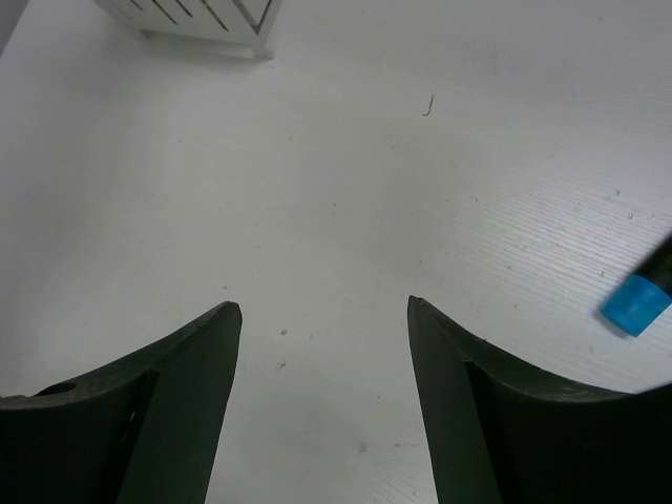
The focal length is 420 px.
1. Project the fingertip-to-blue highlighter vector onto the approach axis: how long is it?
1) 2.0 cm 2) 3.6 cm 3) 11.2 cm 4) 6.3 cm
4
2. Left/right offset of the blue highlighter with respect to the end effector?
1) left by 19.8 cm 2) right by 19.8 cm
2
